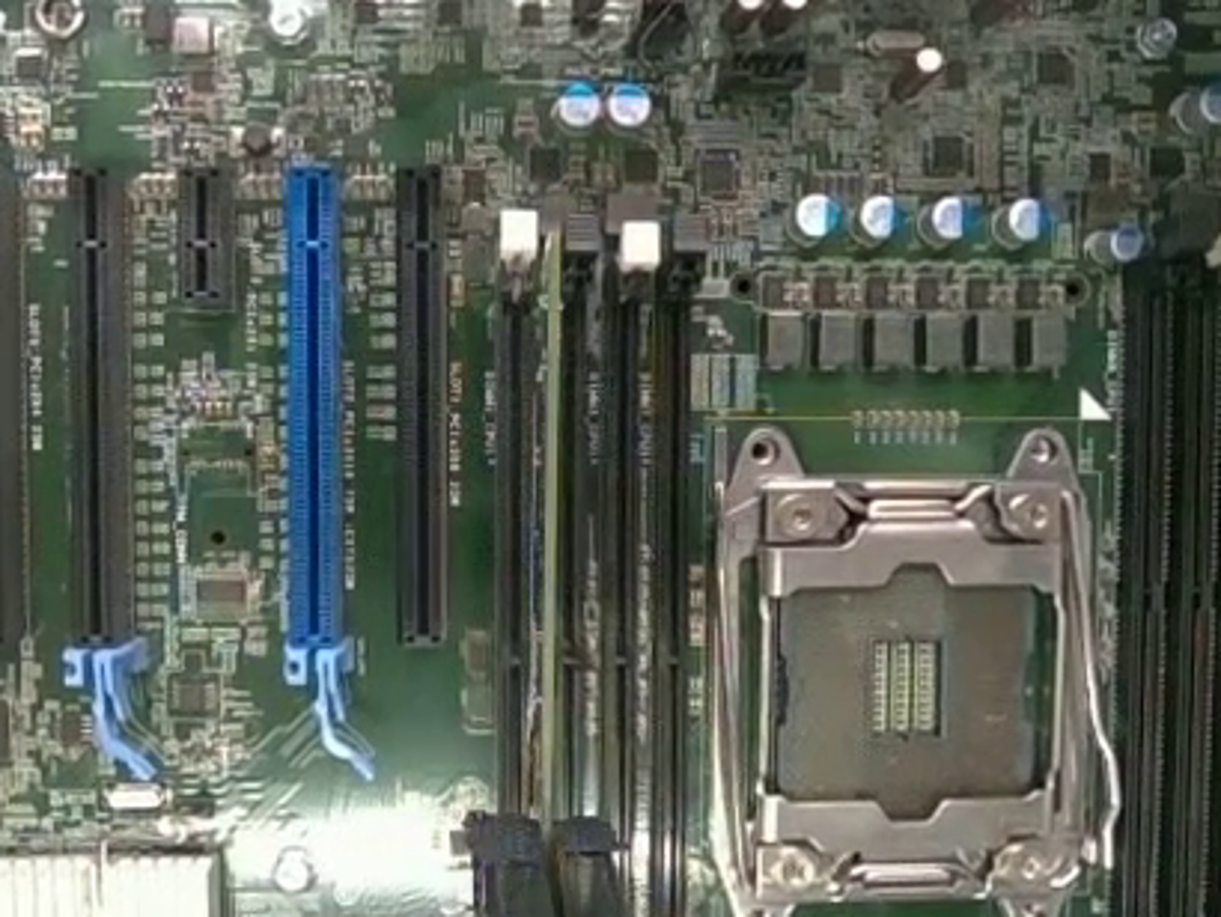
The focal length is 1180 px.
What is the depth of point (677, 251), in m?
0.211
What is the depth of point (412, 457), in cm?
22.7
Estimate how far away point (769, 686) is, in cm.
22.7
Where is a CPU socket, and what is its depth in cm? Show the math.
Pixel: (909, 748)
Edge pixels: (909, 477), (918, 897)
Size in the image = sqrt((918 - 909)^2 + (897 - 477)^2) = 420 px
Physical size ≈ 8.3 cm
Depth = focal length * physical size / size in the image = 1180 * 8.3 / 420 = 23.3 cm
